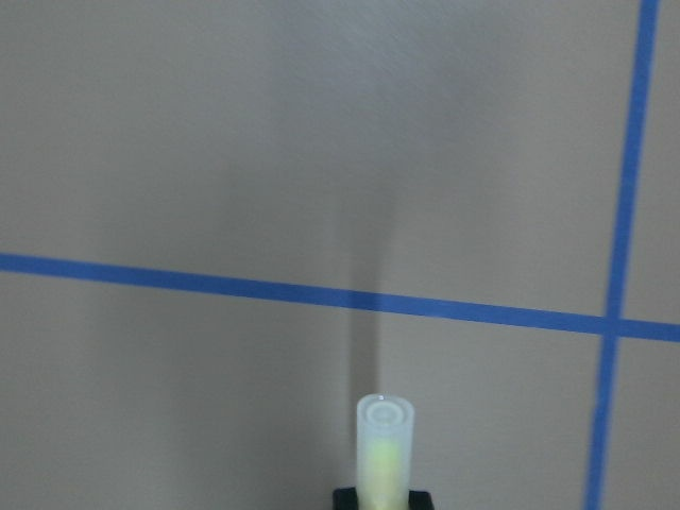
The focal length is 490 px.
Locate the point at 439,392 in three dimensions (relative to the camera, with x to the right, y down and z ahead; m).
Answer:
(0.058, 0.081, 0.286)

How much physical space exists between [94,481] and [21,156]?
0.645 feet

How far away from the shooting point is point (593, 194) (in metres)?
0.28

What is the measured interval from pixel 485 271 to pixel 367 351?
8.2cm

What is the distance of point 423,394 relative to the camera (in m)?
0.29

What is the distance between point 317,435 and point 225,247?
0.403 ft

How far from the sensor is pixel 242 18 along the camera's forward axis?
27.6 cm

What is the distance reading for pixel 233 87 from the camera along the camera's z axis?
0.28 m

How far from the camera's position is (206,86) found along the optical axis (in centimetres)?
27.9

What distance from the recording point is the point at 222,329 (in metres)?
0.29

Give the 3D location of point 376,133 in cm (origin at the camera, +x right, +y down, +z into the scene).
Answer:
(2.1, -6.8, 27.9)

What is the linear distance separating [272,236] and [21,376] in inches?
6.75

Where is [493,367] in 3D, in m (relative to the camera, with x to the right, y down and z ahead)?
(0.089, 0.066, 0.285)

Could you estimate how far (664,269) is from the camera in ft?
0.92

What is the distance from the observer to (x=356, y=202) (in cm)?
28.1

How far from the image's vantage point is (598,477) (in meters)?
0.29

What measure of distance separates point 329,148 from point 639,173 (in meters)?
0.18

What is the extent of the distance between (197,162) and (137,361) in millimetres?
122
